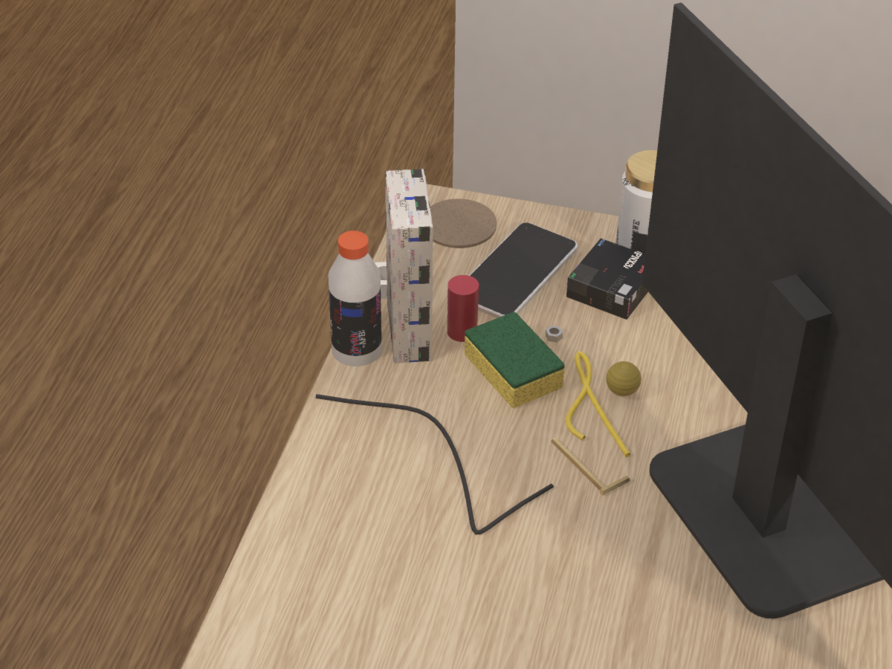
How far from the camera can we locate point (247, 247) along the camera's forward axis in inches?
132.98

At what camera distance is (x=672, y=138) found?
1.609 metres

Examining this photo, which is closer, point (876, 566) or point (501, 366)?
point (876, 566)

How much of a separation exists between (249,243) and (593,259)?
1617 mm

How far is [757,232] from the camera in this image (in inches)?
59.40

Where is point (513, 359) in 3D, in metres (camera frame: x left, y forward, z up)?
(-0.069, 1.742, -0.025)

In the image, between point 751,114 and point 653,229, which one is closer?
point 751,114

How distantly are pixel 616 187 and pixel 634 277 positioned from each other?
0.439 metres

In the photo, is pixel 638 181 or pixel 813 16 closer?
pixel 638 181

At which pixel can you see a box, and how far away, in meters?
[609,279], 1.846 meters

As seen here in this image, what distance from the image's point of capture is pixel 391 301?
1763mm

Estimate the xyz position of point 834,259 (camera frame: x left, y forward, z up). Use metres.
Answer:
(-0.319, 1.403, 0.061)

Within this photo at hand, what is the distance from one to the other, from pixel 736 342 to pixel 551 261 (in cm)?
34.9

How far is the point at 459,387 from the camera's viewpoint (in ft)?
5.773

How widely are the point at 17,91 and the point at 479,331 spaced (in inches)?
90.29

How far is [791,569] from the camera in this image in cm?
156.9

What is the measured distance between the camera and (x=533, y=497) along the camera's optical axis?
1641 mm

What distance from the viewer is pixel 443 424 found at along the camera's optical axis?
1.720m

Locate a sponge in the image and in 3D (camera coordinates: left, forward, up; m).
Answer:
(514, 359), at (-0.069, 1.742, -0.025)
